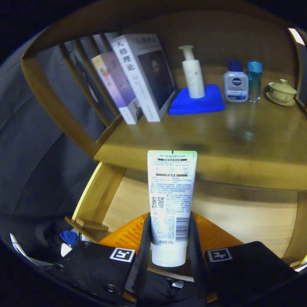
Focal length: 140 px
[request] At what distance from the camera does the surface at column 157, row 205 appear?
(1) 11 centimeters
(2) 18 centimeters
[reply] 1
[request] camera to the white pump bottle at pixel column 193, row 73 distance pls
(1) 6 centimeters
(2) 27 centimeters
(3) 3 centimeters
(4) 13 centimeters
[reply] 2
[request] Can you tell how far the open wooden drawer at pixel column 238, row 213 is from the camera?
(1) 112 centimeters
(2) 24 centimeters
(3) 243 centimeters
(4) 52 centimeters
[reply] 2
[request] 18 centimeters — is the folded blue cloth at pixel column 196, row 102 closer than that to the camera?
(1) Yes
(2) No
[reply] 2
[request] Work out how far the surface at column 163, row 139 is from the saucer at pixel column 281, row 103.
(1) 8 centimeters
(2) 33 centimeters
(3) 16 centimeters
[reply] 2
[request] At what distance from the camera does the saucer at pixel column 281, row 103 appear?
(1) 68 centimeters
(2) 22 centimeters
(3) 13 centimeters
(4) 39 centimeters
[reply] 2
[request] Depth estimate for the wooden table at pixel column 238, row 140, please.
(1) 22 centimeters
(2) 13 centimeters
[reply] 1
